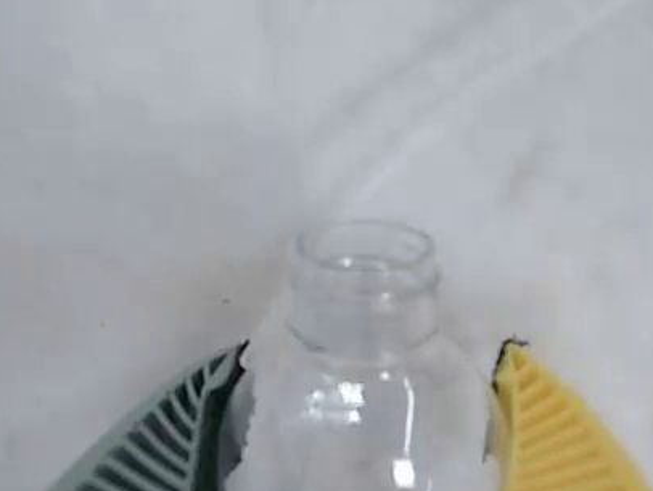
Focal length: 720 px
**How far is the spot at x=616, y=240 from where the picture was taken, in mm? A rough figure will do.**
135

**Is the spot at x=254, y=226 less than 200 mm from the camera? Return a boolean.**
true

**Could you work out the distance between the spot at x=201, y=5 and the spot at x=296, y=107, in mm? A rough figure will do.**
25

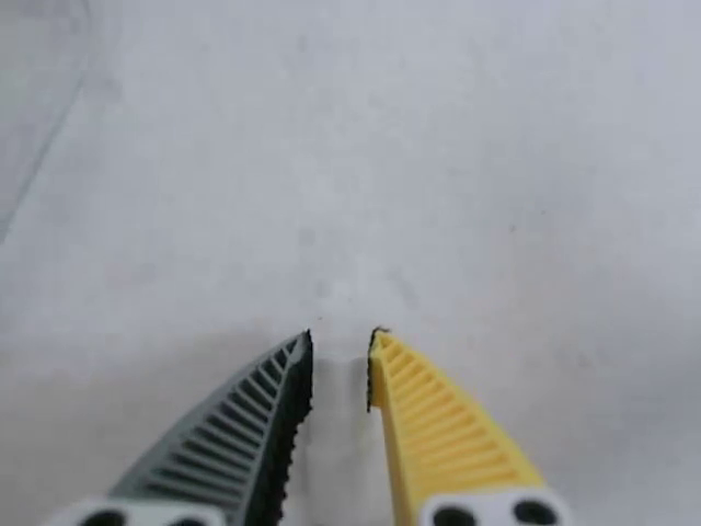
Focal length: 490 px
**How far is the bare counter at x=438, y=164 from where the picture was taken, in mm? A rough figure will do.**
159

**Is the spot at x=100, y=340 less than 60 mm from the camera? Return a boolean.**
false

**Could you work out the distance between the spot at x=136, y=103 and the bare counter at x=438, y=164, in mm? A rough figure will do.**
93

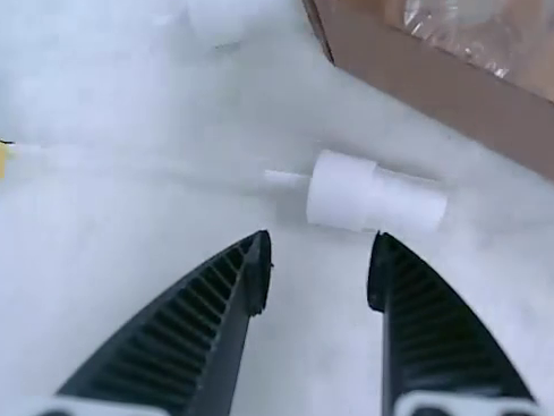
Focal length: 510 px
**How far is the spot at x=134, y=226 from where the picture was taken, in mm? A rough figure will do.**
194

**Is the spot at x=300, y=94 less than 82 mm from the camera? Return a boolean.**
false

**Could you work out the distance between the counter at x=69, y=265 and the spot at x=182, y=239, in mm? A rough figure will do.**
45

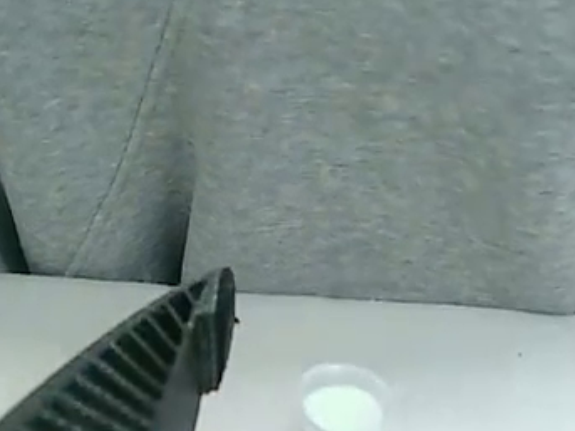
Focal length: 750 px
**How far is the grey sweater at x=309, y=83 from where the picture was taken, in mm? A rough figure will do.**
299

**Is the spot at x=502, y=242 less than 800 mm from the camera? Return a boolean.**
true

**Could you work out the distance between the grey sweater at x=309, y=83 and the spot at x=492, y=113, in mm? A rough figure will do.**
72

